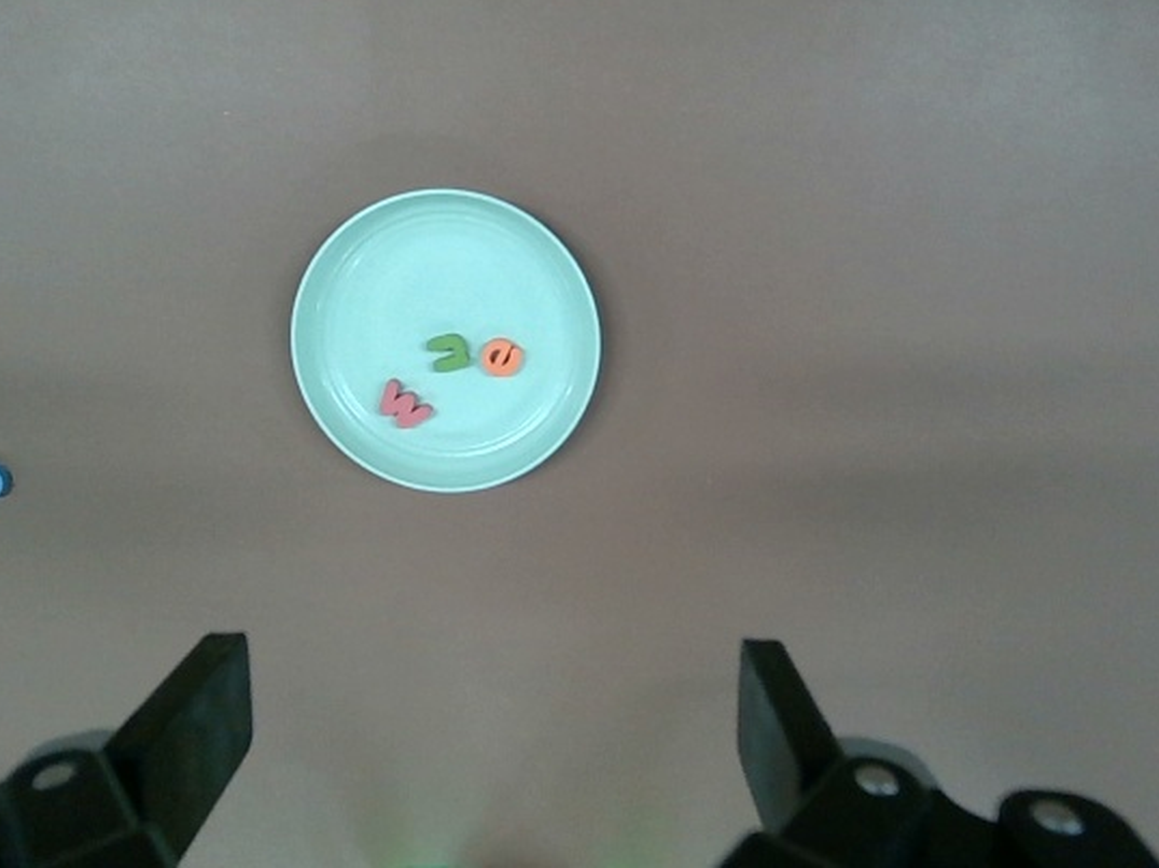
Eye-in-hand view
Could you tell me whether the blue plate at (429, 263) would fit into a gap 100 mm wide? no
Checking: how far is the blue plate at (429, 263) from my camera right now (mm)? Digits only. 541
